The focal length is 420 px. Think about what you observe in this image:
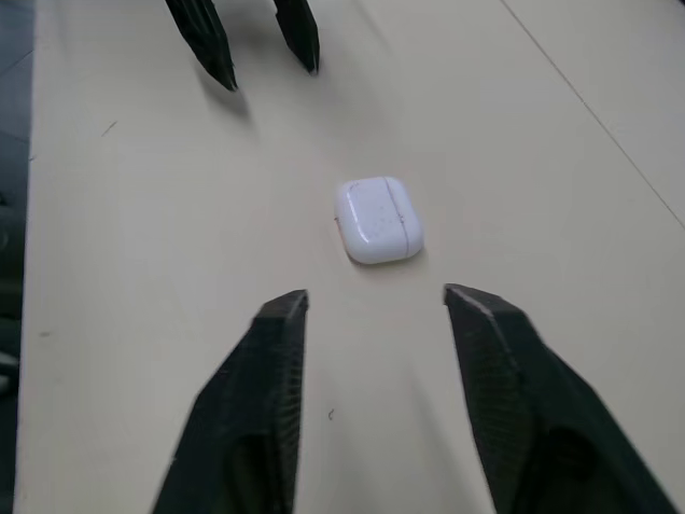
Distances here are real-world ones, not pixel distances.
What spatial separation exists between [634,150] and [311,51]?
255 mm

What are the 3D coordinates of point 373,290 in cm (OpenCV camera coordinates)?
(1.6, 1.8, 22.6)

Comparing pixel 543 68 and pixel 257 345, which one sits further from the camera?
pixel 543 68

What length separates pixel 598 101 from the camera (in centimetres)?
34.3

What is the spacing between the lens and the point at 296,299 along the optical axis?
0.090 meters

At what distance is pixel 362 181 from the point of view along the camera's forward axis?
242mm

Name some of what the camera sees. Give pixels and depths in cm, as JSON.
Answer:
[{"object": "case", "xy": [379, 221], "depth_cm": 23.0}]

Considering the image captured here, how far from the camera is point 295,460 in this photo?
2.82 inches

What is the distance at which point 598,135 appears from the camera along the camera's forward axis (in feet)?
1.055

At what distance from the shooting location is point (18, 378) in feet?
0.607

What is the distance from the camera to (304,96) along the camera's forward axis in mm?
297

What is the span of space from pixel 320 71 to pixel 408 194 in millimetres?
124

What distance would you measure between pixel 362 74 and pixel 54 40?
222mm

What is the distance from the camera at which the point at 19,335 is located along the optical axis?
0.635ft

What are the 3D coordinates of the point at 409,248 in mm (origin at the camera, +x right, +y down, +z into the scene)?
(36, -4, 228)

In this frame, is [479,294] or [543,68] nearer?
[479,294]

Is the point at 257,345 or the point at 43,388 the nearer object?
the point at 257,345

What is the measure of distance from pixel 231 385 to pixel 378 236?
0.549ft
